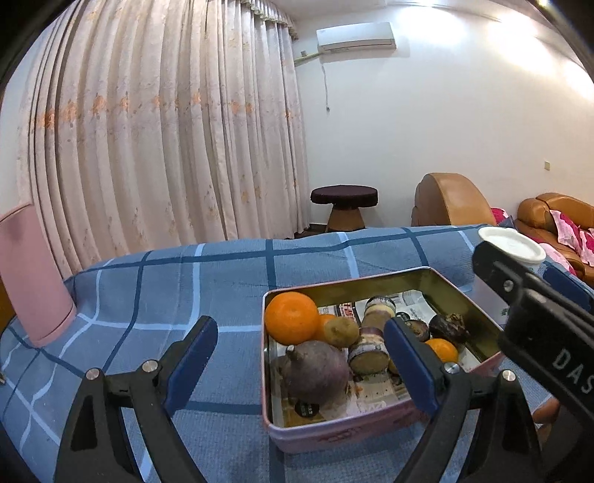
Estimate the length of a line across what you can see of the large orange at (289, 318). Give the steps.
Physical size ≈ 4.4 cm
Opposite edges: (265, 326), (317, 309)
Size in the image = sqrt((317 - 265)^2 + (326 - 309)^2) = 55 px
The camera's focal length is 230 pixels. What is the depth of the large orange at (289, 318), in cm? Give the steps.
Distance from the camera = focal length * physical size / size in the image = 230 * 4.4 / 55 = 18.4 cm
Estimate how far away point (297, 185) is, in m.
2.30
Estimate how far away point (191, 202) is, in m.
1.22
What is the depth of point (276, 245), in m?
0.31
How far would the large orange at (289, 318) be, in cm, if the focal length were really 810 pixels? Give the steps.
Distance from the camera = focal length * physical size / size in the image = 810 * 4.4 / 55 = 64.8 cm
